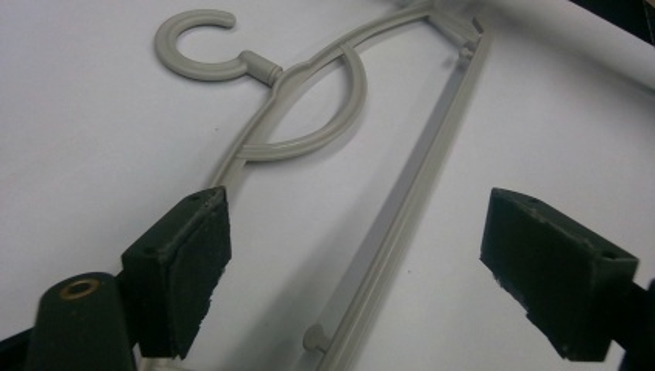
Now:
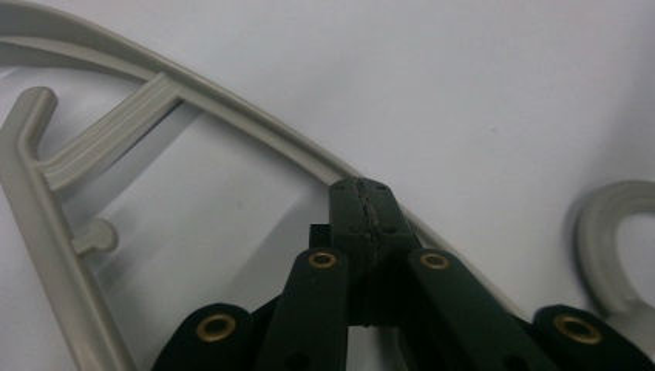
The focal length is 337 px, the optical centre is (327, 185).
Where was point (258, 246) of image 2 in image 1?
[264, 26]
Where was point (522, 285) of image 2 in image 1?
[384, 59]
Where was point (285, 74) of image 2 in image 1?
out of view
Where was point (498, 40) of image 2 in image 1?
out of view
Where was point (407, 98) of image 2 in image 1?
out of view
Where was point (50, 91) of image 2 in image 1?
out of view
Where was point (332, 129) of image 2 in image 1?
out of view
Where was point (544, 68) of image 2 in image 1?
out of view
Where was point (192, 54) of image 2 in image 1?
out of view
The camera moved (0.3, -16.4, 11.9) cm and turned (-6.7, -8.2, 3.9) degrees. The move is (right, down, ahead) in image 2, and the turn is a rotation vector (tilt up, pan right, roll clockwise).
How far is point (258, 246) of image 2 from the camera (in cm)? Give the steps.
In image 1: (264, 26)
Lens distortion: small
Corrected for the turn = (264, 26) rotated by (6.7, 8.2, -3.9) degrees = (298, -18)
Parallax in y = -18 - 246 = -264 px
Pixels from centre = -18 - 185 = -203 px
Depth = (focal length * move down - pixels from centre * move ahead) / parallax = (337 * (-16.4) - (-203) * 11.9) / (-264) = (-5526.8 - (-2415.7)) / (-264) = -3111.1 / (-264) = 11.8 cm
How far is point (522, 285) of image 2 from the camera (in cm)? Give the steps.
In image 1: (384, 59)
Lens distortion: small
Corrected for the turn = (384, 59) rotated by (6.7, 8.2, -3.9) degrees = (429, 1)
Parallax in y = 1 - 285 = -284 px
Pixels from centre = 1 - 185 = -184 px
Depth = (focal length * move down - pixels from centre * move ahead) / parallax = (337 * (-16.4) - (-184) * 11.9) / (-284) = (-5526.8 - (-2189.6)) / (-284) = -3337.2 / (-284) = 11.8 cm
